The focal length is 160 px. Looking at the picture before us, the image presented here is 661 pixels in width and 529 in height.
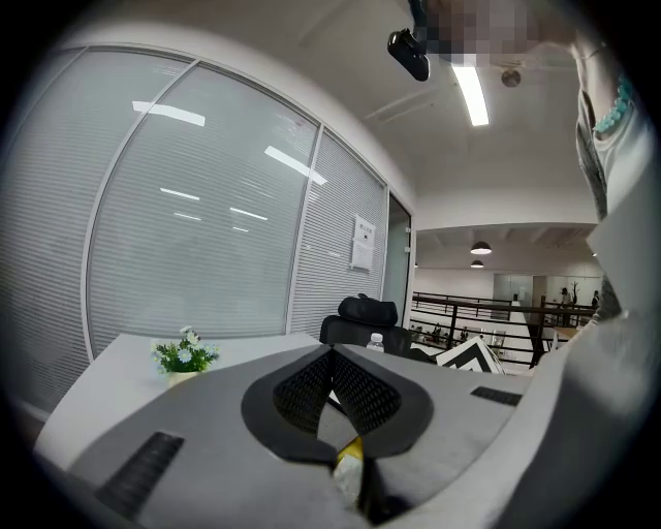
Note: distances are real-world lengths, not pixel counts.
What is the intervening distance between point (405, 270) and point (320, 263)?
1.855 meters

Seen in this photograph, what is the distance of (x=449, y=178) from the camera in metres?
2.165

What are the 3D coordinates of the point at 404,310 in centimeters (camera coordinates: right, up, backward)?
(120.4, -73.6, -239.4)

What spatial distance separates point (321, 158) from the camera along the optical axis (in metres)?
1.114

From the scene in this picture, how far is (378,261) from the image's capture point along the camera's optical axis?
166.1 centimetres

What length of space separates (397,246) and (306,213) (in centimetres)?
194.1

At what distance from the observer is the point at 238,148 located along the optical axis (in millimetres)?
692

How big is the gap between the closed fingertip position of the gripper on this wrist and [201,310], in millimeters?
835

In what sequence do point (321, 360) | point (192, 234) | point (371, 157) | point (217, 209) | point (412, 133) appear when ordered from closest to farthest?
point (321, 360), point (192, 234), point (217, 209), point (371, 157), point (412, 133)

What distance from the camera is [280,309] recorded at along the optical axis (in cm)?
91.2

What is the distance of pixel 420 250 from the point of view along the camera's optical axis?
493.4cm

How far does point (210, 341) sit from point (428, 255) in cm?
575.4

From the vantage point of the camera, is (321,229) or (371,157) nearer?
(321,229)

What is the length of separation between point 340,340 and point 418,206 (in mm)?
2714

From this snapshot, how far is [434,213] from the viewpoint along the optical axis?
7.582 feet

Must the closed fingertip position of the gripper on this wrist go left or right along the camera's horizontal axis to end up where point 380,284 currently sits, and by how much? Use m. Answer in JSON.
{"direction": "right", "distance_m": 0.542}

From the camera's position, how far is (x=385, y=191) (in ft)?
5.827

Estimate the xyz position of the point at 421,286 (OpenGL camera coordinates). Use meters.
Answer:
(3.220, -0.734, -5.084)

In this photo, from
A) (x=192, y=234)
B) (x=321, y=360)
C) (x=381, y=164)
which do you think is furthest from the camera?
(x=381, y=164)

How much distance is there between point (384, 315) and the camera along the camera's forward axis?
0.858 metres

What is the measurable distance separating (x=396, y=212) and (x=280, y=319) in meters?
2.352

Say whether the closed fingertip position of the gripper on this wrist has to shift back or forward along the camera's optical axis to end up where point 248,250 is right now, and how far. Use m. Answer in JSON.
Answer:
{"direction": "forward", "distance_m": 0.676}

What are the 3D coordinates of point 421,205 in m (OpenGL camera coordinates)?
(1.621, 1.102, -2.467)

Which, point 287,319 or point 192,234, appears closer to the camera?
point 192,234

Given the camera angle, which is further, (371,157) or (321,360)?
(371,157)

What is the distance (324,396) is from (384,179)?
2.107 m

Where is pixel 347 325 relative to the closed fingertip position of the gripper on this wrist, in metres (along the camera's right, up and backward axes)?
(0.088, -0.310, -0.797)
